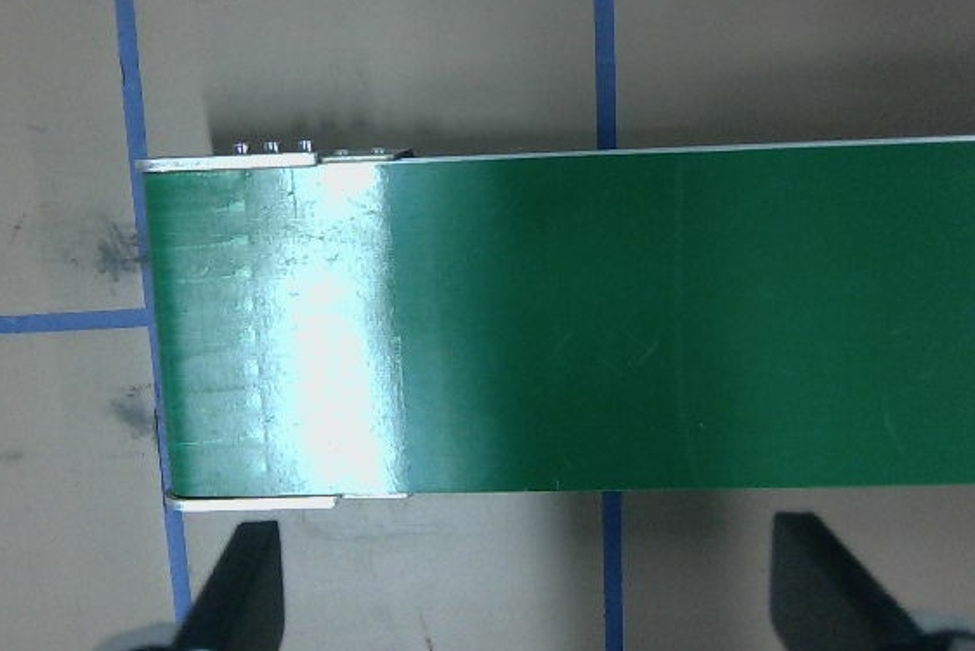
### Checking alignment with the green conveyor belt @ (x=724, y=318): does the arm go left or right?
right

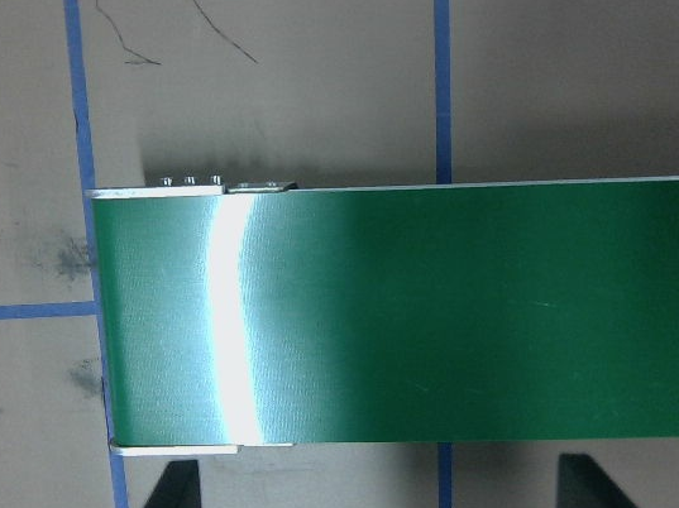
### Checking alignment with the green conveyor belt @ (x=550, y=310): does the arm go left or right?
right

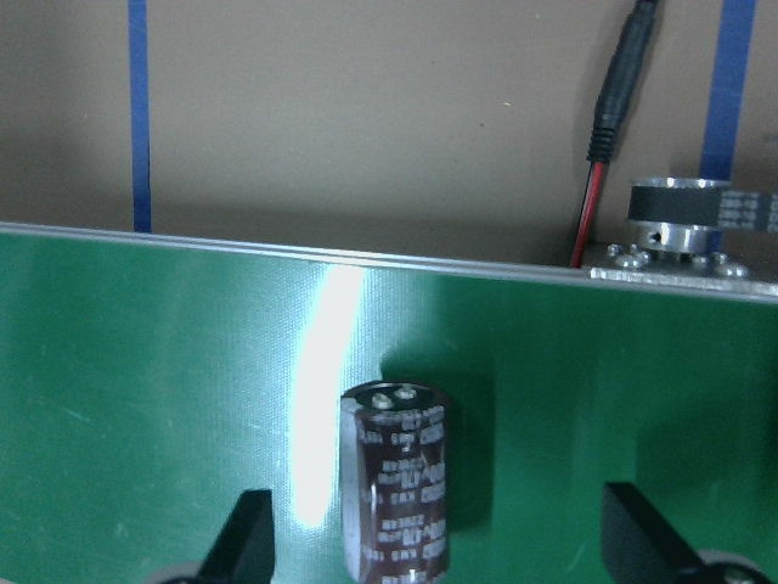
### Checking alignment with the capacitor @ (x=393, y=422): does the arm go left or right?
left

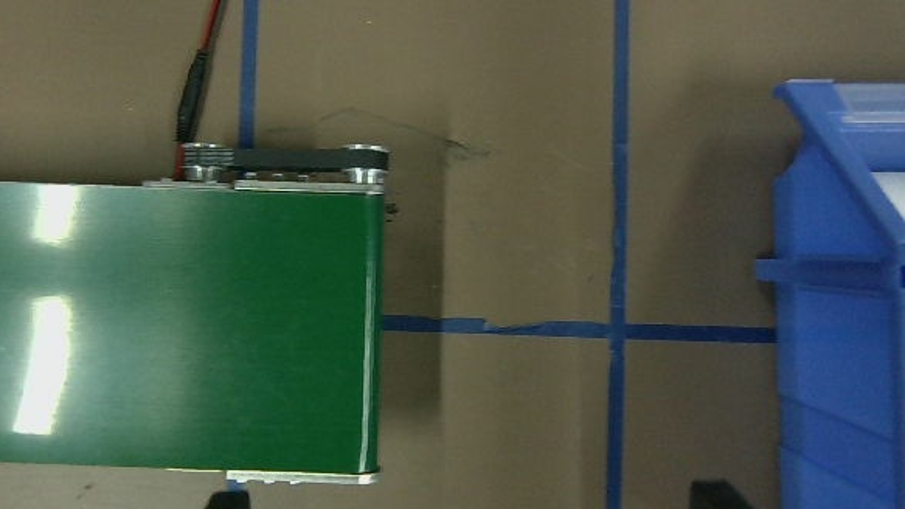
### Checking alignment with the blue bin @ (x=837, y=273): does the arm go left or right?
right

